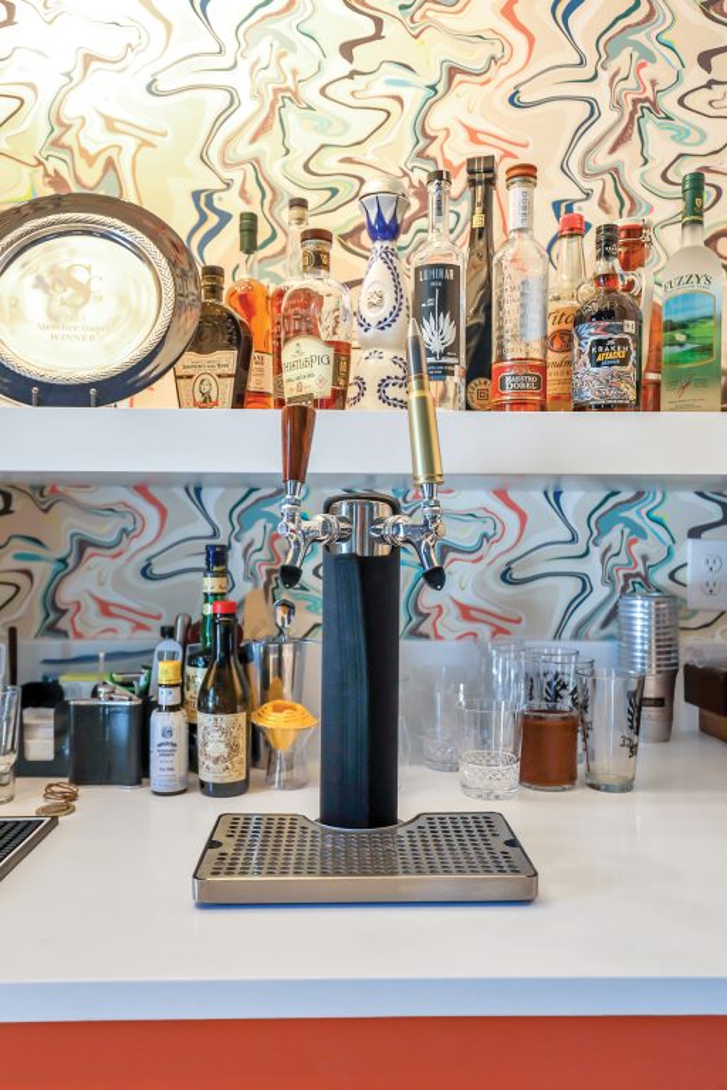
Calculate the distance from the tequila bottle @ x=518, y=305 to the drip tray @ x=364, y=860.
Answer:
about 2 feet
What's the camera depth reading for the green glass bottle @ x=205, y=639?
Answer:
about 5 feet
the camera and the beer tap tower @ x=364, y=713 less than 7 feet apart? Reply YES or NO.
Answer:
YES
How far is the tequila bottle @ x=518, y=305 from where the picture was taken?
Answer:
about 5 feet
what is distance of point x=267, y=148 to the camera
Answer:
about 6 feet
How far away does the bottle with amber liquid @ x=281, y=290 sit from the point where this was shot?
Answer:
about 5 feet
How far off is the liquor bottle @ x=480, y=283 from whoever took this picture?
Answer:
about 5 feet
